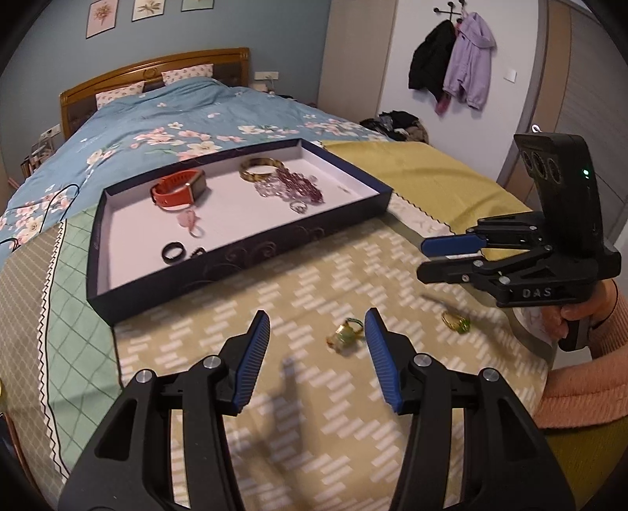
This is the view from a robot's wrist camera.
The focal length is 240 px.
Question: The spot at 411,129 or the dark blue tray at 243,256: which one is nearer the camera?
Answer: The dark blue tray at 243,256.

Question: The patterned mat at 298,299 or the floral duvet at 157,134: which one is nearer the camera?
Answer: The patterned mat.

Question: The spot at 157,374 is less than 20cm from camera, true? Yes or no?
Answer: Yes.

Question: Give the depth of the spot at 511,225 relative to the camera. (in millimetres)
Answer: 163mm.

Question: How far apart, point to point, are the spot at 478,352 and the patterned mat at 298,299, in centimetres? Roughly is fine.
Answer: 15cm.

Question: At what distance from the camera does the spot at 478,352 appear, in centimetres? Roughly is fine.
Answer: 15cm.

